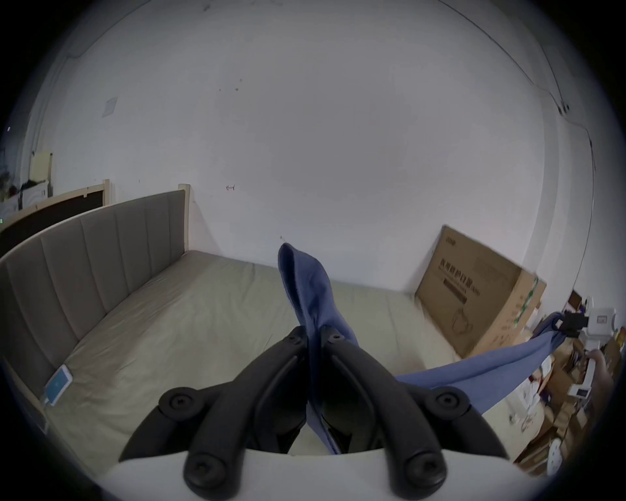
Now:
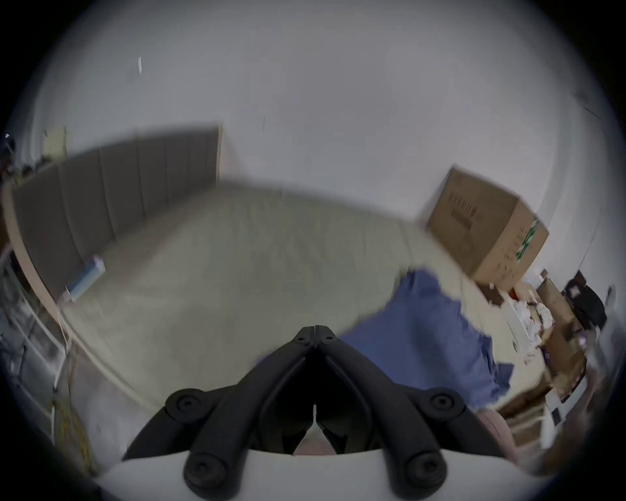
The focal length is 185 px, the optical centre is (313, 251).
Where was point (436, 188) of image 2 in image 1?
[425, 254]
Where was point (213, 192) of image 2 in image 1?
[177, 277]
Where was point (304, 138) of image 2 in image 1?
[278, 211]
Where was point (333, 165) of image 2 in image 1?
[311, 241]
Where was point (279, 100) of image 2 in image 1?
[250, 164]
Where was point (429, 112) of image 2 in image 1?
[419, 170]
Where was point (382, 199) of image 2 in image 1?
[366, 273]
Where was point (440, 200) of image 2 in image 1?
[430, 267]
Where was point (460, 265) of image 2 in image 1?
[452, 343]
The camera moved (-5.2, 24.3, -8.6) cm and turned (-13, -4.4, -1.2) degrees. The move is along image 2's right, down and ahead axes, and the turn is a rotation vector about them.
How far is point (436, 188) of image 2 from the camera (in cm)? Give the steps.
In image 1: (425, 254)
Lens distortion: too large to triangulate
Depth ≈ 105.0 cm
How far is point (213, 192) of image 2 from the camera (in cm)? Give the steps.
In image 1: (177, 277)
Lens distortion: too large to triangulate
Depth ≈ 83.8 cm
